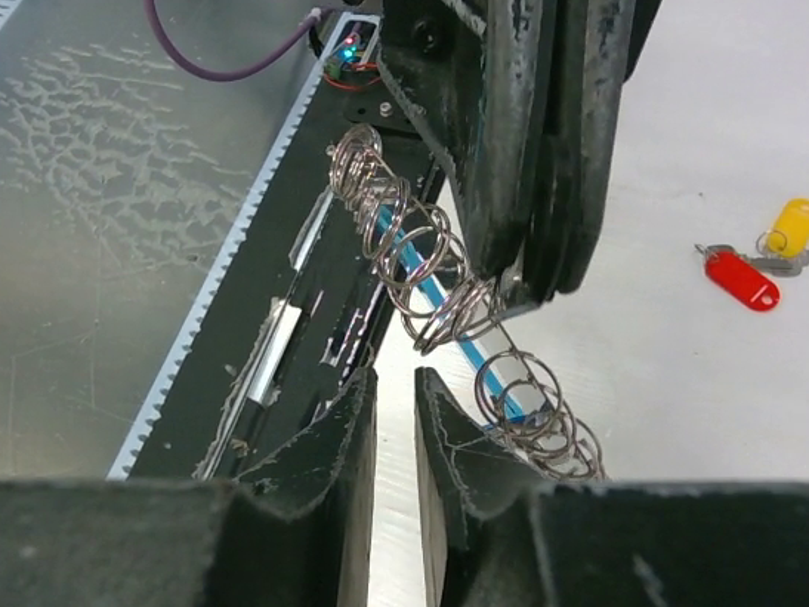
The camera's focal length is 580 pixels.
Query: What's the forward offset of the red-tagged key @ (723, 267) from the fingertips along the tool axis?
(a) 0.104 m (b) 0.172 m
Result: (b) 0.172 m
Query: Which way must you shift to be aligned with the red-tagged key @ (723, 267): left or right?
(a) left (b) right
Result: (b) right
